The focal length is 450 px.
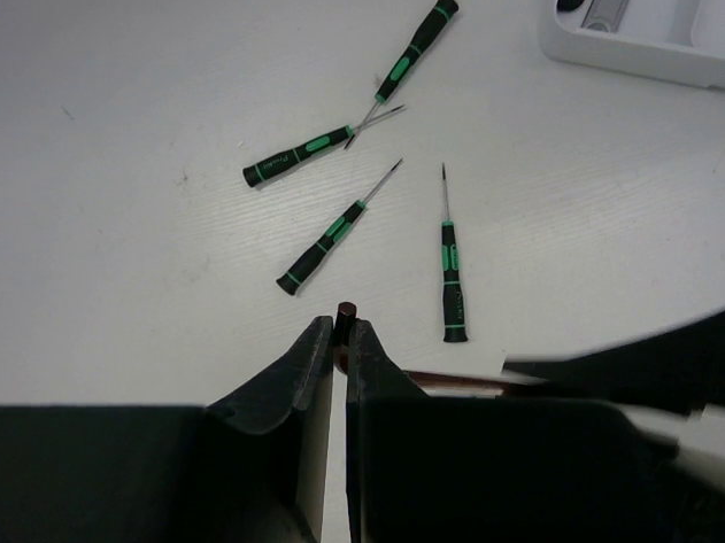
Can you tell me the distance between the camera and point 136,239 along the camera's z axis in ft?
1.320

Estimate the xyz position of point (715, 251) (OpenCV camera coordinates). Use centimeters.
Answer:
(27.4, -1.5, 34.8)

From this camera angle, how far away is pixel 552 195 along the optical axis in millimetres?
362

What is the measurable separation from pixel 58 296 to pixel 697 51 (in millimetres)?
555

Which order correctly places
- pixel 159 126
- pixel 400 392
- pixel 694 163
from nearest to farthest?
pixel 400 392, pixel 694 163, pixel 159 126

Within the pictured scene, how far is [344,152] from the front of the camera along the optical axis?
0.381 meters

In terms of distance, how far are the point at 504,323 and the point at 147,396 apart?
32.0 cm

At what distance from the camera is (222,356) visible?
392 millimetres

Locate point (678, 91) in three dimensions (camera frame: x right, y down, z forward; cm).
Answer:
(24.7, -14.1, 35.3)

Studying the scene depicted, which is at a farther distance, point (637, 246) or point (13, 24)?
point (13, 24)

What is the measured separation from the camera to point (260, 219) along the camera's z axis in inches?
15.32

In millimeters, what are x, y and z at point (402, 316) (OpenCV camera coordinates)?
(33, 37, 374)

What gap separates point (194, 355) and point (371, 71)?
0.950ft

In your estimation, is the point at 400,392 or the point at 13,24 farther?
the point at 13,24

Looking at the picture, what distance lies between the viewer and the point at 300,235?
38.5 centimetres

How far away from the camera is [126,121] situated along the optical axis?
0.405 metres

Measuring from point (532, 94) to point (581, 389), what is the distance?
11.91 inches

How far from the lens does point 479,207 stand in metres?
0.369

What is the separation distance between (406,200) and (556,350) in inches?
6.78

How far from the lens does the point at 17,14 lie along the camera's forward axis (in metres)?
0.420

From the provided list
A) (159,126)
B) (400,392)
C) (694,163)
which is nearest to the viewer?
(400,392)

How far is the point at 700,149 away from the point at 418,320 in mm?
257

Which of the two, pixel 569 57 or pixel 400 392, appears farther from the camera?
pixel 569 57
